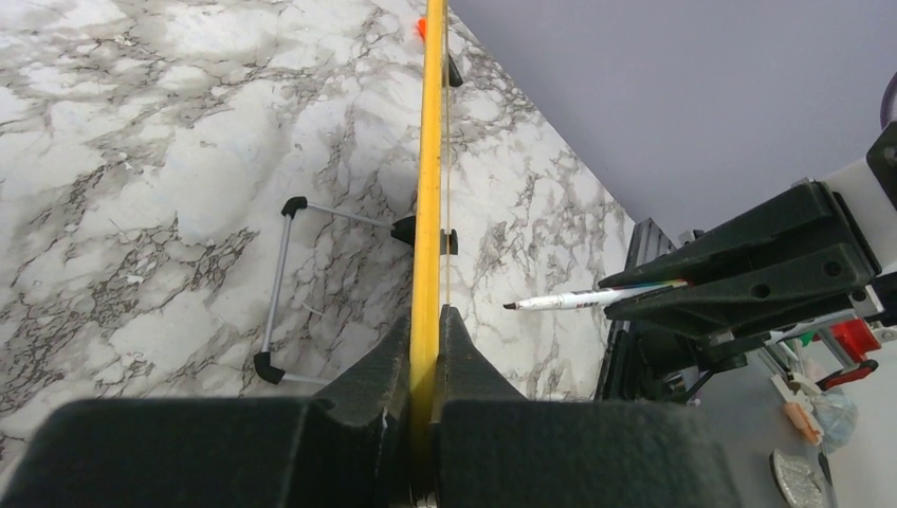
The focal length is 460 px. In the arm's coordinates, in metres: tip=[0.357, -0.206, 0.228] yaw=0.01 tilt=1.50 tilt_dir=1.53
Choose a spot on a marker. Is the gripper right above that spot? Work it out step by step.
Marker: at (592, 296)
Spot straight below the gripper: (248, 444)
Error right in the image ≈ 0.127 m
Error up in the image ≈ 0.063 m
Image right, in the arm's axes = (cos(yaw), sin(yaw)) = (cos(0.01), sin(0.01)) = (1.000, 0.010)
Image up, in the arm's axes = (-sin(yaw), cos(yaw)) = (-0.010, 1.000)
Move = error right * image right + error up * image up = 0.127 * (1.000, 0.010) + 0.063 * (-0.010, 1.000) = (0.126, 0.064) m
Goal = tip + move = (0.357, -0.206) + (0.126, 0.064) = (0.483, -0.142) m
Distance to move = sqrt(0.126^2 + 0.064^2) = 0.141 m
Lined up (within 0.02 m)? 0.141 >= 0.02, so no
